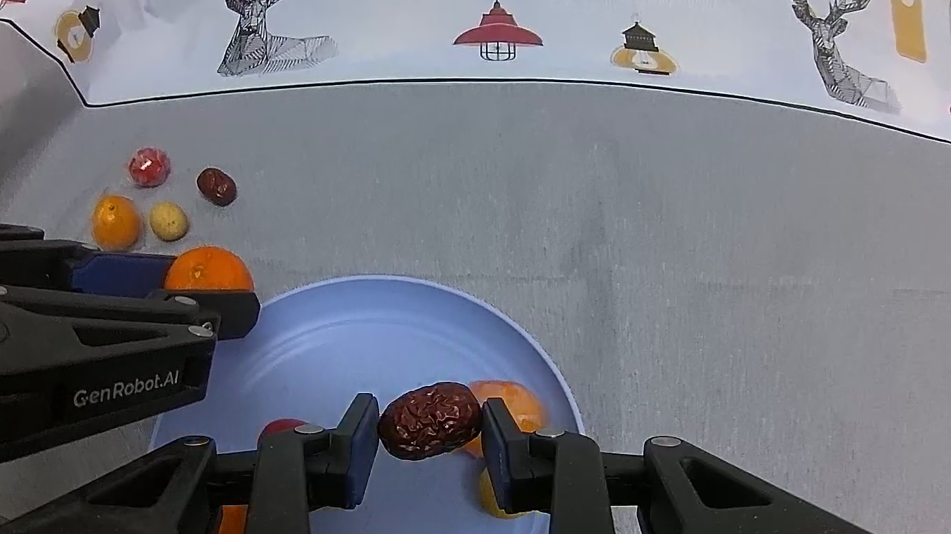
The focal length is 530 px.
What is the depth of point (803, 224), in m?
0.30
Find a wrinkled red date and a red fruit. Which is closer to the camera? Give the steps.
Wrinkled red date: at (437, 418), depth ≈ 13.8 cm
Red fruit: at (148, 168), depth ≈ 35.7 cm
Depths: 13.8 < 35.7
Closer to the camera: wrinkled red date
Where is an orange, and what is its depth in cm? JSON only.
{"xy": [203, 267], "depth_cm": 19.0}
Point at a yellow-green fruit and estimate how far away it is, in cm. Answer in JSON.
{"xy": [168, 219], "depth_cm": 32.2}
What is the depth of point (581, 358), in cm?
26.0
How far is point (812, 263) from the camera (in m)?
0.28
